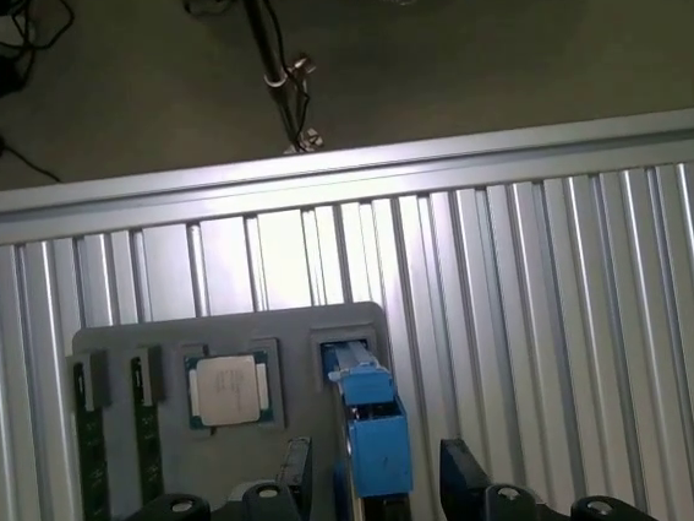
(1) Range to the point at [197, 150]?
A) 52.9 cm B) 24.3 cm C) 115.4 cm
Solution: C
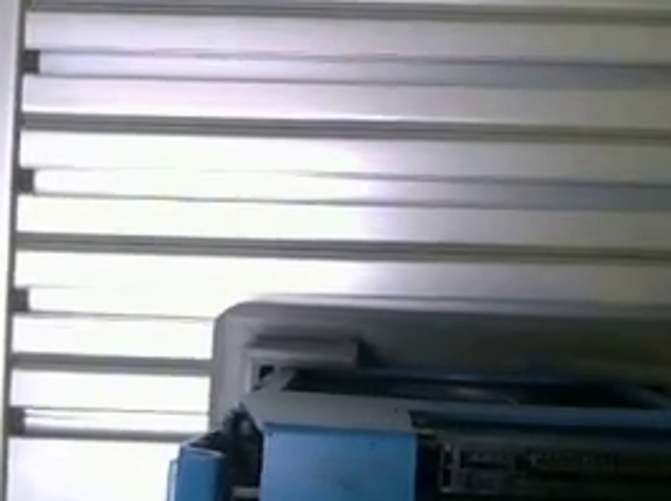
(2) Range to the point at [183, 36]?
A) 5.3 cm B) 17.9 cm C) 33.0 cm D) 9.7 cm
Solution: C
